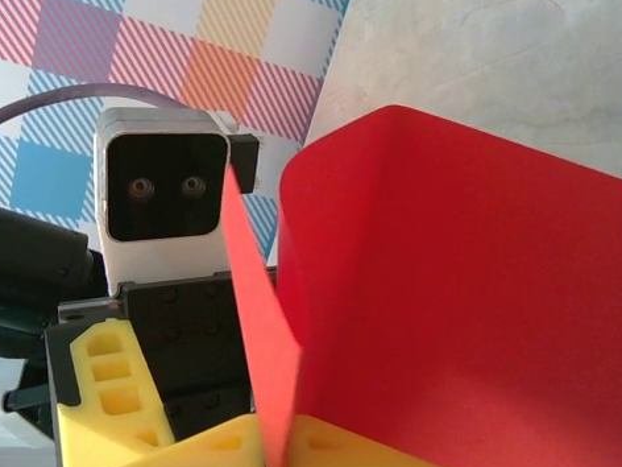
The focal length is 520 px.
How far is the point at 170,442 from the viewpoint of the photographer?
4.94 inches

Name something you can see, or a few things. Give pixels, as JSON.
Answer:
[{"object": "sheet", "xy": [485, 323]}]

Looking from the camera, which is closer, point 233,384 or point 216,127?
point 216,127

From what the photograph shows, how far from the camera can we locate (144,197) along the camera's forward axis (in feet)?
0.576

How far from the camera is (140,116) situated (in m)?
0.172

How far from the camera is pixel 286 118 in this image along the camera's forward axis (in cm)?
69.5

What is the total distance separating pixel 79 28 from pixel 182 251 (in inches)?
19.77

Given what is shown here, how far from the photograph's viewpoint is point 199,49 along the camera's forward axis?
0.631m

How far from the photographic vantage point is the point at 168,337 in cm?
18.9

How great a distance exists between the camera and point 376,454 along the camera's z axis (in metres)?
0.073

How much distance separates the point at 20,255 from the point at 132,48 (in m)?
0.449

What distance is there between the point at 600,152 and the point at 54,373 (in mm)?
272

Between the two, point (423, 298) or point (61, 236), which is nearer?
point (423, 298)

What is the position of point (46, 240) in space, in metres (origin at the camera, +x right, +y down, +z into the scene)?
(-0.127, 0.003, 0.238)

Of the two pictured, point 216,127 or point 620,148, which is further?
point 620,148

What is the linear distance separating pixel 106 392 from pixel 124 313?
54 millimetres

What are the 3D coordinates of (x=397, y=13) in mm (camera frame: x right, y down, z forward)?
(82, -210, 508)

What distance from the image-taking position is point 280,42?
0.660 m
